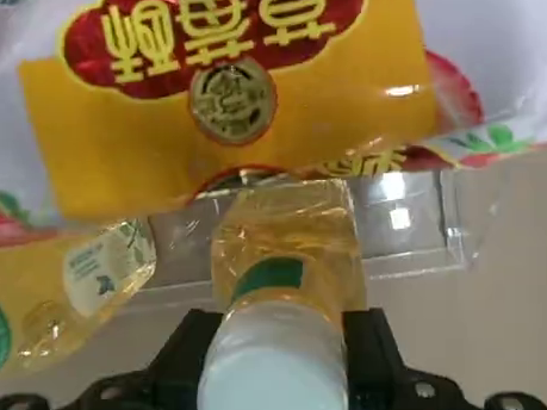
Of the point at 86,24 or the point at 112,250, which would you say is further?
the point at 112,250

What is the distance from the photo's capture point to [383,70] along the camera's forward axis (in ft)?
0.291

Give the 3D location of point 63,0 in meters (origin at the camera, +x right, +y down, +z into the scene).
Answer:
(-0.045, -0.044, 0.100)

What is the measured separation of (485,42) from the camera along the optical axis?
8.6cm

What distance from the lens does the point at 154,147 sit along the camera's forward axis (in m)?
0.098

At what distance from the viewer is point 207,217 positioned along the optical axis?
0.285m

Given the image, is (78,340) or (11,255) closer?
(11,255)

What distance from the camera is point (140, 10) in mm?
95

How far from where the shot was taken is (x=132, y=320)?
30.7 centimetres

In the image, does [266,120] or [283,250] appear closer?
[266,120]

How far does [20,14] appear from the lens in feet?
0.337

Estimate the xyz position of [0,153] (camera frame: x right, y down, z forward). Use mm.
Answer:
(-56, -11, 99)

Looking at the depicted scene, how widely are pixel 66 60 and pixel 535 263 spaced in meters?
0.270

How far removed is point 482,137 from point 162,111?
72 millimetres

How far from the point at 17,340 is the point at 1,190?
110 mm

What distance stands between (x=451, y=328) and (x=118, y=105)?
0.253 meters

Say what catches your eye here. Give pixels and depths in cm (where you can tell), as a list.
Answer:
- strawberry-print pouch (228,73): 9.3 cm
- juice bottle (277,253)

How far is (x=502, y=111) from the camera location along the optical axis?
0.091m
